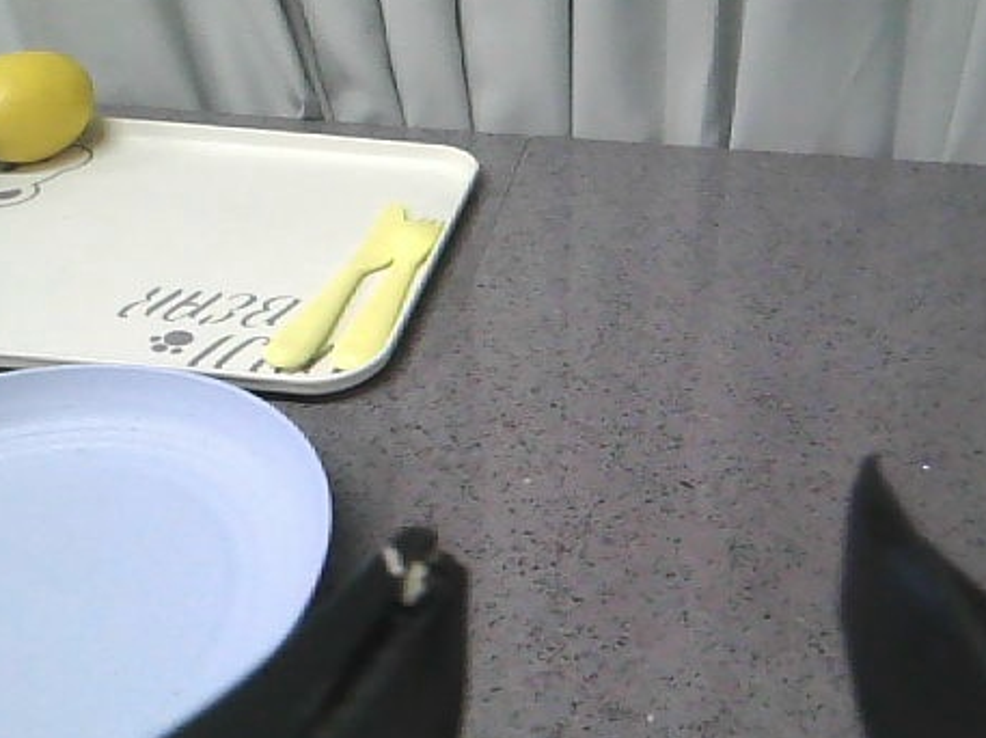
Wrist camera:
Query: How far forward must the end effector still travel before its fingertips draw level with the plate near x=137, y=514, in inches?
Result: Approx. 10.4 in.
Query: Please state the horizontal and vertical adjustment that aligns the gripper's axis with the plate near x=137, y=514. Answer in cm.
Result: It's 19.6 cm to the left and 15.2 cm down.
